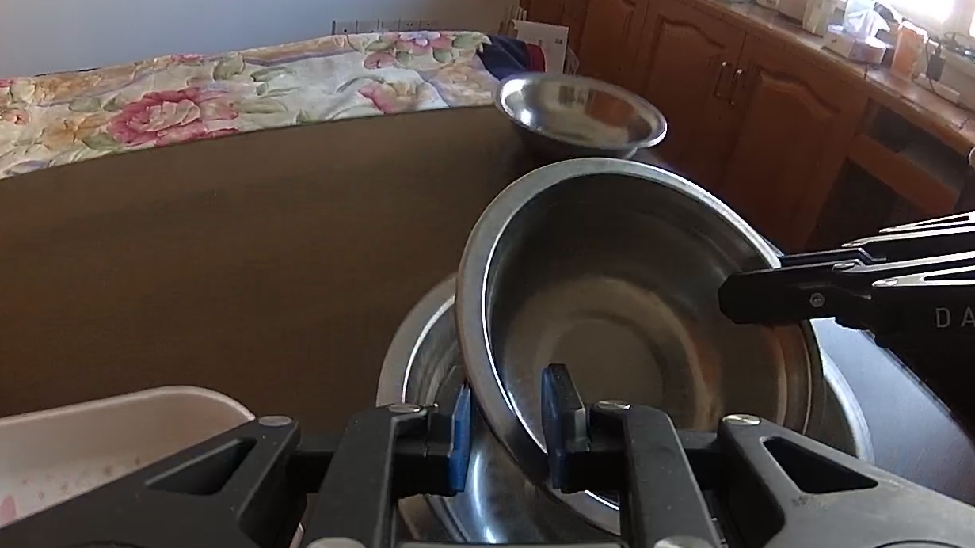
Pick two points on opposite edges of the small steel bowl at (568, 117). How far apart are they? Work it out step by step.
Physical span ≈ 12.4 cm
Edges: (509, 117), (664, 117)
Apparent span = 664 − 509 = 155 px
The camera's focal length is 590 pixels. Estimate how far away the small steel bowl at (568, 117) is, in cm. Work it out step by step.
Distance = focal length × physical span / apparent span = 590 × 12.4 / 155 = 47.2 cm
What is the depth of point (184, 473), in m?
0.072
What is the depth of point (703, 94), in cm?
154.0
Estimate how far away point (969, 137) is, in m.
0.918
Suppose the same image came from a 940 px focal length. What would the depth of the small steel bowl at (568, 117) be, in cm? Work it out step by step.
Distance = focal length × physical span / apparent span = 940 × 12.4 / 155 = 75.2 cm
